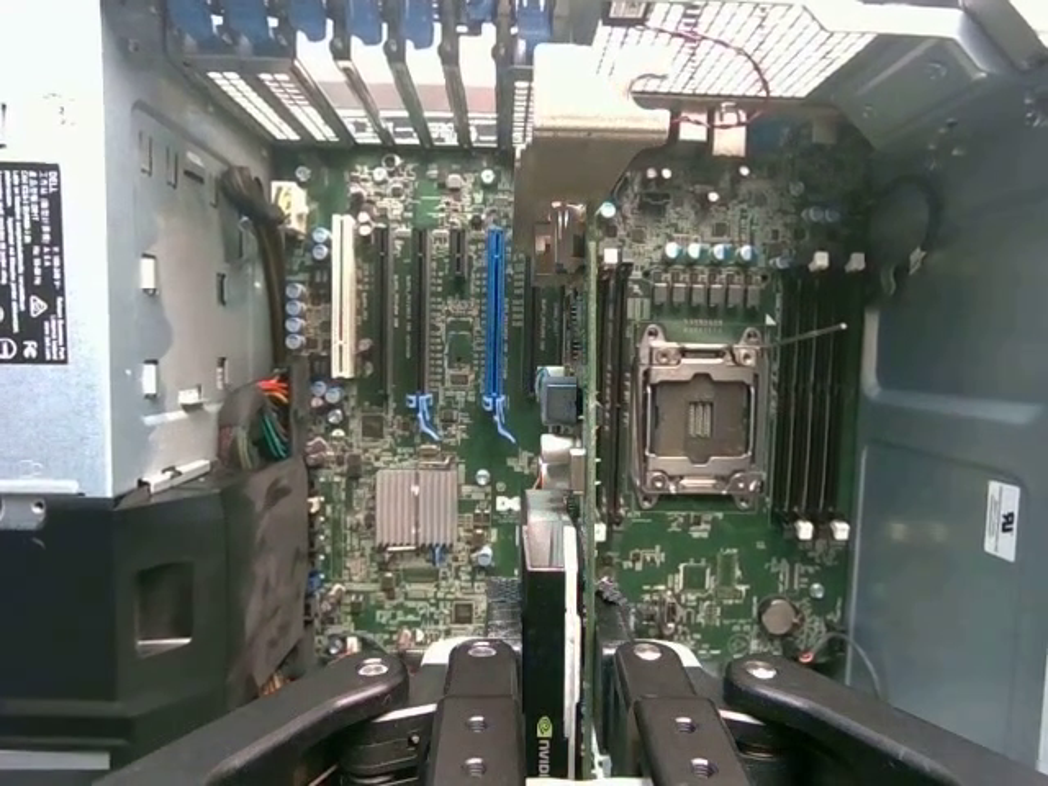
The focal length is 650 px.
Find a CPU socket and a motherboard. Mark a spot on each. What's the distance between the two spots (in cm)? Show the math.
CPU socket: pixel (700, 393), depth ≈ 36.0 cm
Motherboard: pixel (690, 334), depth ≈ 35.9 cm
Gap across the image ≈ 3.3 cm
Depth gap = 36.0 - 35.9 = 0.1 cm
Total distance = sqrt(gap across the image^2 + depth gap^2) = sqrt(3.3^2 + 0.1^2) = 3.3 cm
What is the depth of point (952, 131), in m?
0.28
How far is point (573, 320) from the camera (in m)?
0.35
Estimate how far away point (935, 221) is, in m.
0.30
